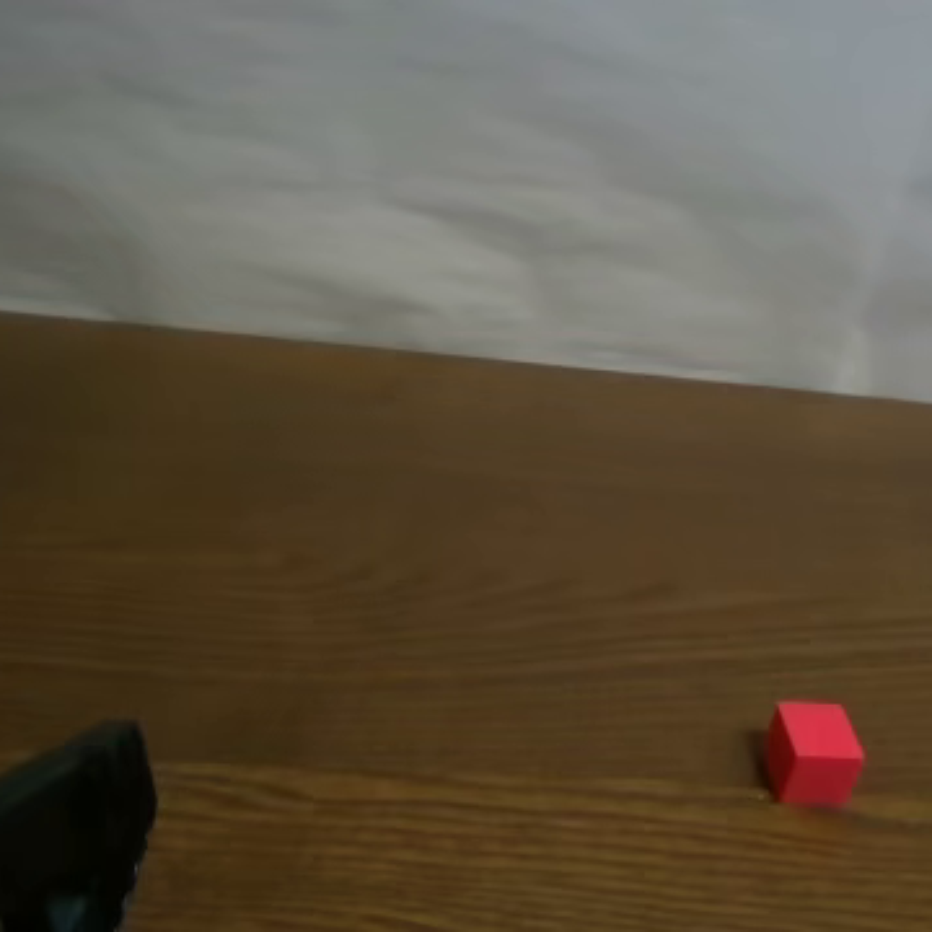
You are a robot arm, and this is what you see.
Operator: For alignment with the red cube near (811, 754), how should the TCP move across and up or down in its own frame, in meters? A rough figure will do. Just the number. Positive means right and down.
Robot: (0.09, 0.15)
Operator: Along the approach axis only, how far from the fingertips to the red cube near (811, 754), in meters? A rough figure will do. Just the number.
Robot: 0.16
